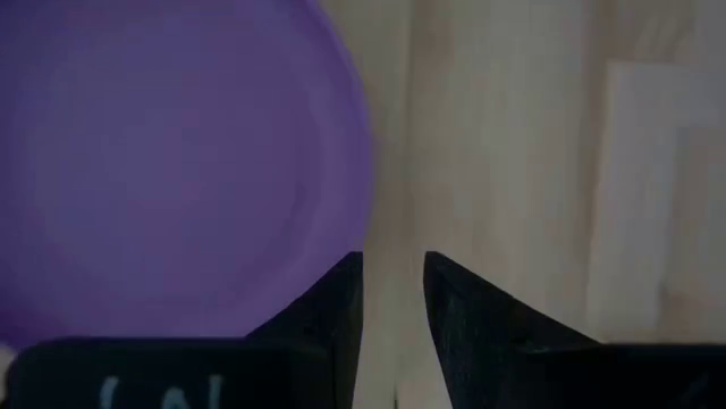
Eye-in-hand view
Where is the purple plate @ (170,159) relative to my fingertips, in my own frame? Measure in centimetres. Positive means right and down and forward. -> (-11.4, -1.3, 9.4)
